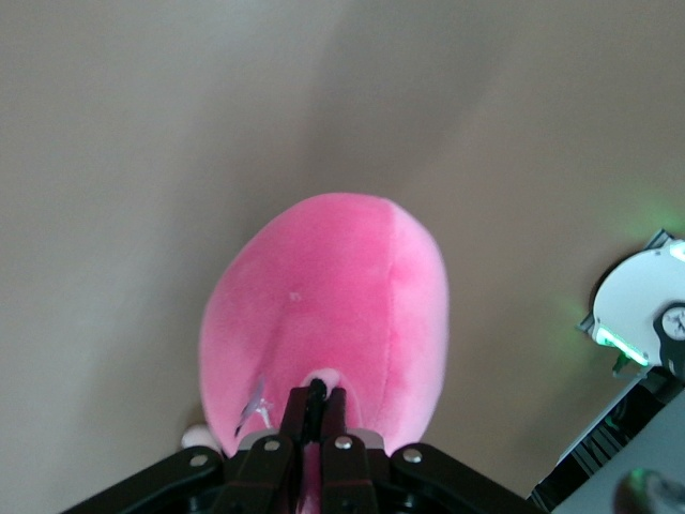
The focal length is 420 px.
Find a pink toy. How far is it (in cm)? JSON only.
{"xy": [334, 297], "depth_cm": 18.2}
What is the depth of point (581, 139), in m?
0.500
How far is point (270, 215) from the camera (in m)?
0.466
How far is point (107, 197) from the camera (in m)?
0.423
